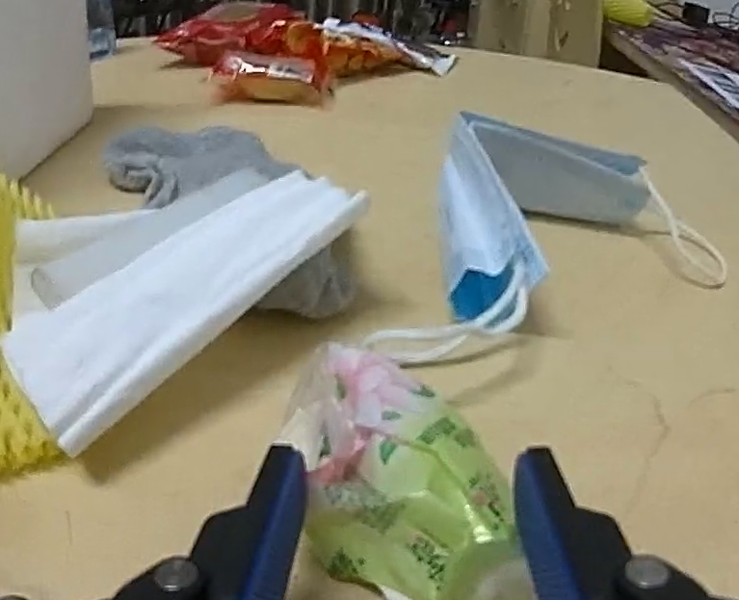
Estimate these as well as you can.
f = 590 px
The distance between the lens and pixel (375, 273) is 0.222 m.
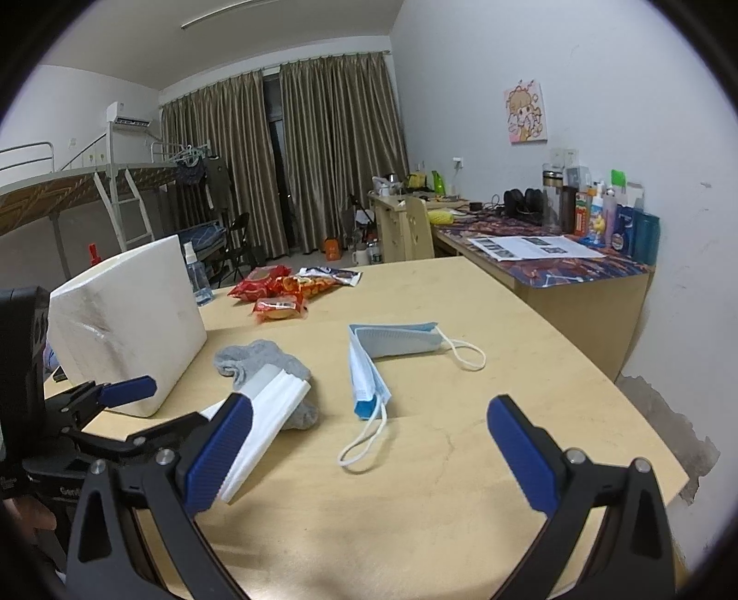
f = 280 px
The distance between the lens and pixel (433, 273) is 0.518 m.
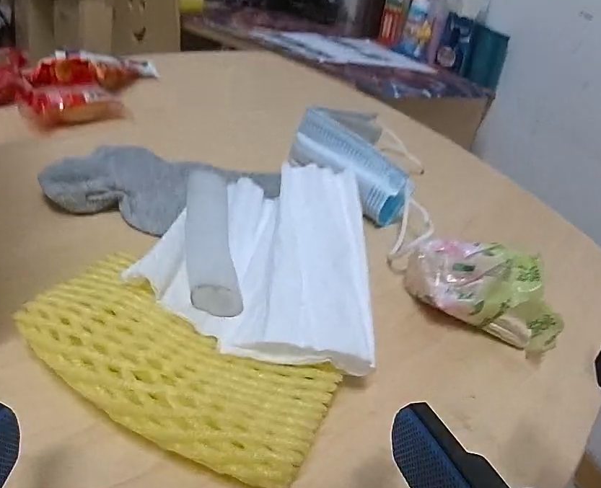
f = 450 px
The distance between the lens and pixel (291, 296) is 0.168 m.
